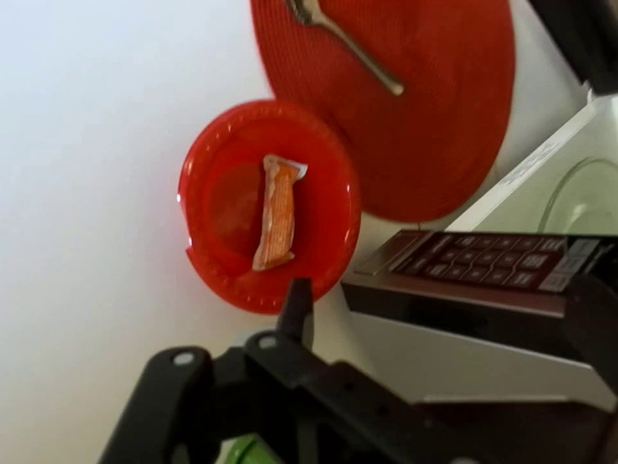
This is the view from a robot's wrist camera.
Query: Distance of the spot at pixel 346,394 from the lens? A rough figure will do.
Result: The spot at pixel 346,394 sits about 9 centimeters away.
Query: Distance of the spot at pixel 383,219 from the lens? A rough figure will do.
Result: The spot at pixel 383,219 sits about 46 centimeters away.
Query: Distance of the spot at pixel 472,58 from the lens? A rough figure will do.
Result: The spot at pixel 472,58 sits about 53 centimeters away.
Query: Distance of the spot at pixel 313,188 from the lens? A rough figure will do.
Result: The spot at pixel 313,188 sits about 39 centimeters away.
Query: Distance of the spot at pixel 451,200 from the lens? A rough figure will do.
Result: The spot at pixel 451,200 sits about 52 centimeters away.
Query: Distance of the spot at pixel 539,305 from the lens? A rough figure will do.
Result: The spot at pixel 539,305 sits about 26 centimeters away.
